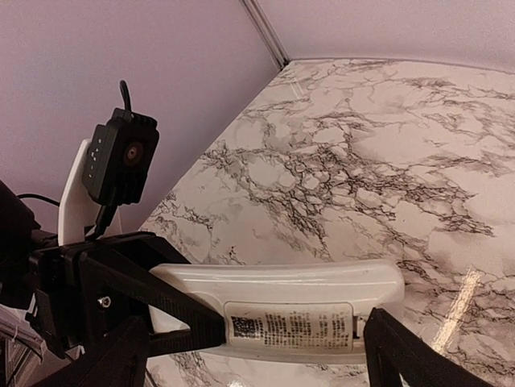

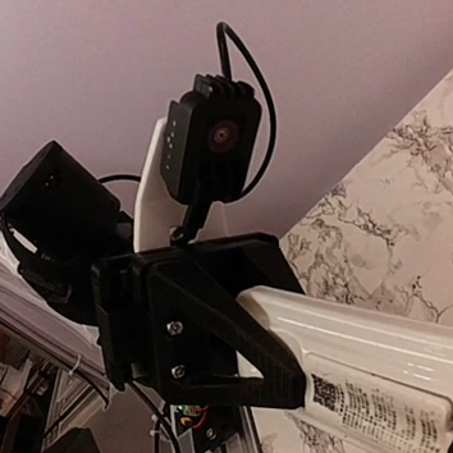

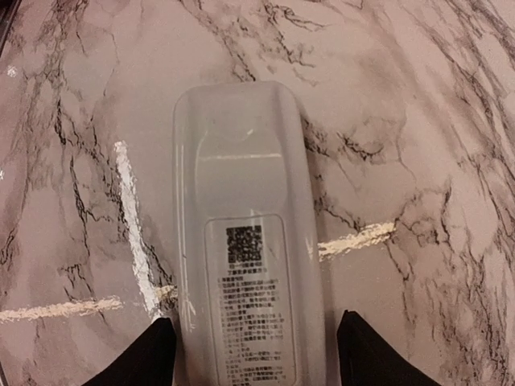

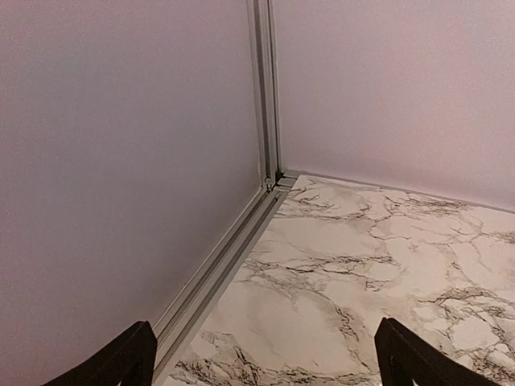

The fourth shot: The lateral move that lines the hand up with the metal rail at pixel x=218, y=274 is 2 in to the left.
